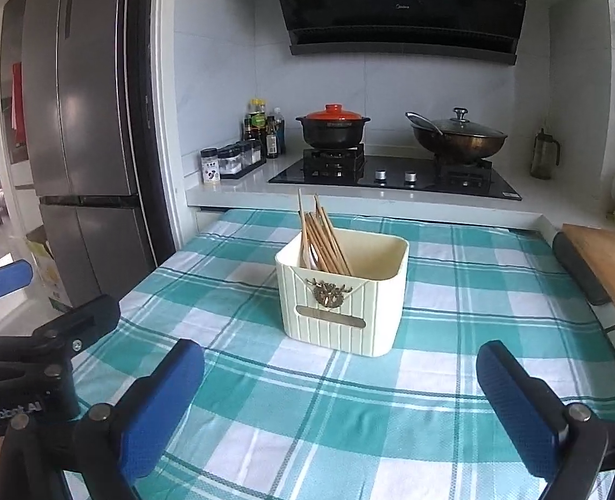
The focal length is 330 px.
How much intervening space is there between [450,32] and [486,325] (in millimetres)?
1029

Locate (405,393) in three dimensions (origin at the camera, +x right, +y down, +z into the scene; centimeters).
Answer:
(11.7, 17.6, 36.5)

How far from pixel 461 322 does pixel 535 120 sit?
43.04 inches

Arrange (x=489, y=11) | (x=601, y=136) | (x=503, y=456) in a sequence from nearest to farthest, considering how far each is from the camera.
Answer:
(x=503, y=456)
(x=601, y=136)
(x=489, y=11)

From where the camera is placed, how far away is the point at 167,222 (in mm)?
966

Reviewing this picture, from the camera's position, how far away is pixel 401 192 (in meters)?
0.854

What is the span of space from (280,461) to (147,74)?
0.947m

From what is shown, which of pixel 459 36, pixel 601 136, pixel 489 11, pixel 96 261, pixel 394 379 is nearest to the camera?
pixel 394 379

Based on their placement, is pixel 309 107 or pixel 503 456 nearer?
pixel 503 456

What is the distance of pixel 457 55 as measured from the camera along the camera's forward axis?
3.207 ft

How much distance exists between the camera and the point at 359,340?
1.370 ft

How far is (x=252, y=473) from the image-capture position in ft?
0.919

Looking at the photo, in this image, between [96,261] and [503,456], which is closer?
[503,456]

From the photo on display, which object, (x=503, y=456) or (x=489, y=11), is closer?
(x=503, y=456)

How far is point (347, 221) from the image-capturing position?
0.820 m

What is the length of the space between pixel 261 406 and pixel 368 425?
0.127m

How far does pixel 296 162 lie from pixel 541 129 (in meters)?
0.961

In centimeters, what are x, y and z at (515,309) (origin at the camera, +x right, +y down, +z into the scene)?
(34.8, 10.3, 47.2)

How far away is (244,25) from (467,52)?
887 millimetres

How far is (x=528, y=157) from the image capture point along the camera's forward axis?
1.105 metres

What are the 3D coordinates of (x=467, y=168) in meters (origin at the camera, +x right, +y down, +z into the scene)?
(0.493, -0.252, 0.917)

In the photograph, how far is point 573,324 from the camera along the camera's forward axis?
409mm

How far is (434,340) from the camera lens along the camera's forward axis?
44.0cm
